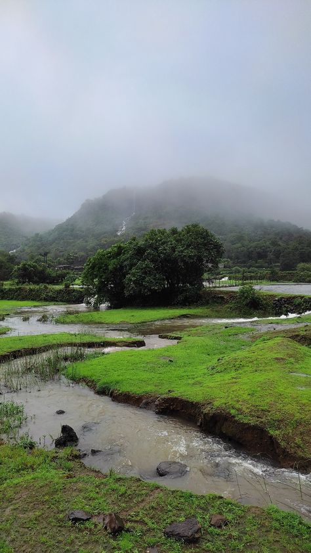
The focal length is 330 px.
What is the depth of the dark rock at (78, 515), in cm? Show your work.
Edge pixels: (68, 518), (91, 514)
True size: about 36.4 cm
Apparent size = sqrt((91 - 68)^2 + (518 - 514)^2) = 23 px
Distance = focal length * true size / apparent size = 330 * 36.4 / 23 = 522.3 cm
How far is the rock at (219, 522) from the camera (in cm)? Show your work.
Edge pixels: (209, 522), (227, 522)
True size: about 27.8 cm
Apparent size = 227 - 209 = 18 px
Distance = focal length * true size / apparent size = 330 * 27.8 / 18 = 509.7 cm
